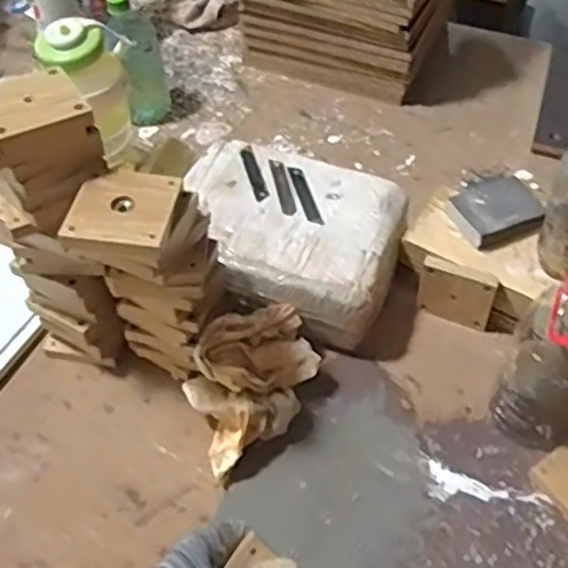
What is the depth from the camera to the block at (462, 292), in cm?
80.7
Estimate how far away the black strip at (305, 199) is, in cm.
83.7
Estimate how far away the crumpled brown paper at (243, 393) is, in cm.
71.4
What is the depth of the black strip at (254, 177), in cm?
86.2
